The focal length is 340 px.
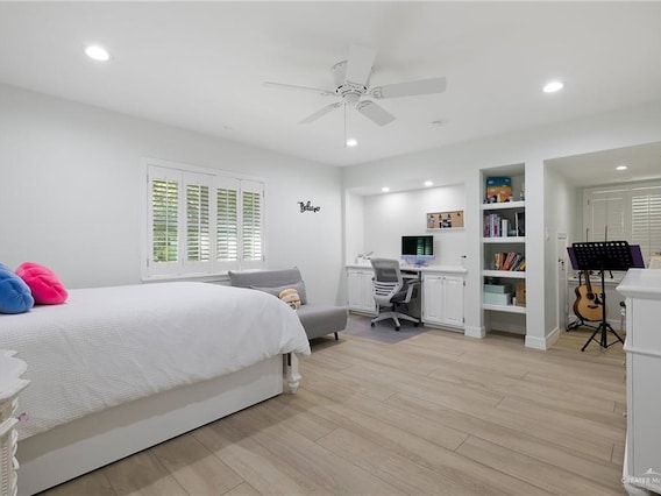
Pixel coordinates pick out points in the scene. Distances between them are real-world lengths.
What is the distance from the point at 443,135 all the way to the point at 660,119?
196 centimetres

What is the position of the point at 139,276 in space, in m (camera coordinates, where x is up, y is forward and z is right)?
(-0.30, 3.52, -2.04)

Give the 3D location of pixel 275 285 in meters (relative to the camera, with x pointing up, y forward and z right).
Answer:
(-0.50, 4.48, -0.74)

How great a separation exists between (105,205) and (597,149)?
5060 mm

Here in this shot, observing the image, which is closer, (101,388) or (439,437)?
(101,388)

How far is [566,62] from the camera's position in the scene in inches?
103

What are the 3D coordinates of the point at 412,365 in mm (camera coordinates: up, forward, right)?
(-1181, 3479, 822)

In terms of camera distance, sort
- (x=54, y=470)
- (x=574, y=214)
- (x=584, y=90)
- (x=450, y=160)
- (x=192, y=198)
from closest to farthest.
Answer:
(x=54, y=470), (x=584, y=90), (x=192, y=198), (x=450, y=160), (x=574, y=214)

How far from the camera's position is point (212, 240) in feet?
13.6

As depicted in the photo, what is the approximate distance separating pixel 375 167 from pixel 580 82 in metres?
2.96

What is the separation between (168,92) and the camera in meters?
2.98

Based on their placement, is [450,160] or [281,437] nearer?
[281,437]

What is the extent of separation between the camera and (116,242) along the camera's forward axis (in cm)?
336

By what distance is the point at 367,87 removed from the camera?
2601 mm

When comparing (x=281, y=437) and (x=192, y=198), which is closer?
(x=281, y=437)

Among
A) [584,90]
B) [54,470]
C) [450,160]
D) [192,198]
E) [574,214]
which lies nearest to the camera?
[54,470]

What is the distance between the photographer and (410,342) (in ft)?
14.0

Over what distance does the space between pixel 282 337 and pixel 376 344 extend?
75.7 inches

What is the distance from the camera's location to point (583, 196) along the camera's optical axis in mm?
5831

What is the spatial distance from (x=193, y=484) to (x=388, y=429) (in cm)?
121

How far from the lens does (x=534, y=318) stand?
412 centimetres

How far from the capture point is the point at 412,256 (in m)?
5.62

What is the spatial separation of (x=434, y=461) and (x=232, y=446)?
117 cm
